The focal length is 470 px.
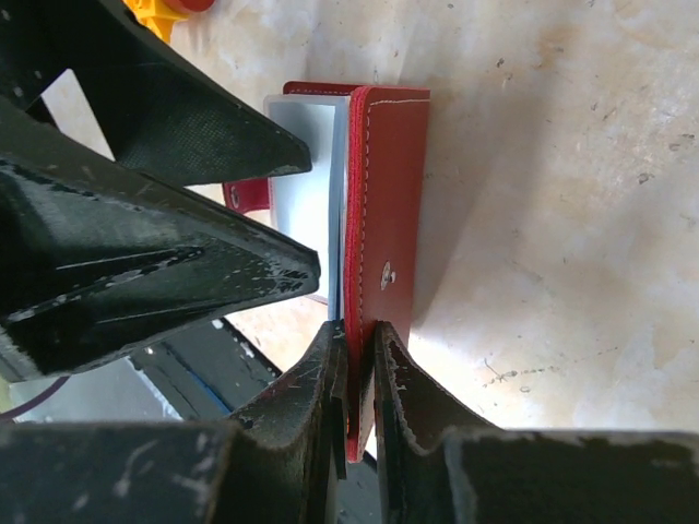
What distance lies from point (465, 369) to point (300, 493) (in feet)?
0.515

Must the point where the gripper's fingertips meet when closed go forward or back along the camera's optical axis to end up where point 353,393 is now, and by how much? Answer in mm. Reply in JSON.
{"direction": "back", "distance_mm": 47}

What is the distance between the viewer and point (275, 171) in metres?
0.201

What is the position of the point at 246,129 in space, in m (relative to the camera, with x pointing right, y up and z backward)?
(-0.040, 0.052, -0.186)

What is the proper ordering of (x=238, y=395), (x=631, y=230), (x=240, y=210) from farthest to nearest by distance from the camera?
(x=238, y=395) → (x=240, y=210) → (x=631, y=230)

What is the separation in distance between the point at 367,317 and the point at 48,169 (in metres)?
0.082

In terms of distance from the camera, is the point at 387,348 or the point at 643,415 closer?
the point at 387,348

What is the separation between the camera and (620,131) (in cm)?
13.9

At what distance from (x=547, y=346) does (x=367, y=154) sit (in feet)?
0.353

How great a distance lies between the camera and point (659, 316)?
0.143 m

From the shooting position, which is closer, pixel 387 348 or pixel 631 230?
pixel 387 348

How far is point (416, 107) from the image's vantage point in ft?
0.503

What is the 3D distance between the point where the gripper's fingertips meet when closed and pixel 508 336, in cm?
6.6

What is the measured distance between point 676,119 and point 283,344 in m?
0.220

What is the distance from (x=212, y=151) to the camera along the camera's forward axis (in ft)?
0.628

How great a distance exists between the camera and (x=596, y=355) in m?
0.159

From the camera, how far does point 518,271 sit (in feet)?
0.562

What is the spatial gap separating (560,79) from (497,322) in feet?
0.295

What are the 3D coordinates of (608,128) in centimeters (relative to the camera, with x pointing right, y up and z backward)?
(8.0, 4.1, -14.1)

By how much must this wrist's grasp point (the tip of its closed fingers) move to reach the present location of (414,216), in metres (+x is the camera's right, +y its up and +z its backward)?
(0.021, 0.039, -0.032)

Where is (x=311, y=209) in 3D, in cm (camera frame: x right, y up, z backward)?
(-1.6, 2.3, -20.8)

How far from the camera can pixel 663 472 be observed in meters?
0.030

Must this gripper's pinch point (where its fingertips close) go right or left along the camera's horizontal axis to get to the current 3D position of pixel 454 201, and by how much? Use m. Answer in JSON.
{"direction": "right", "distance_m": 0.037}

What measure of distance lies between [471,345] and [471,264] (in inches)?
1.36

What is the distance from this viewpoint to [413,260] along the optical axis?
0.190 metres

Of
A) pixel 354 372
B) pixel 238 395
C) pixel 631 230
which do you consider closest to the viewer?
pixel 354 372

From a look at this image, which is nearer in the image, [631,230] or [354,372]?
[354,372]
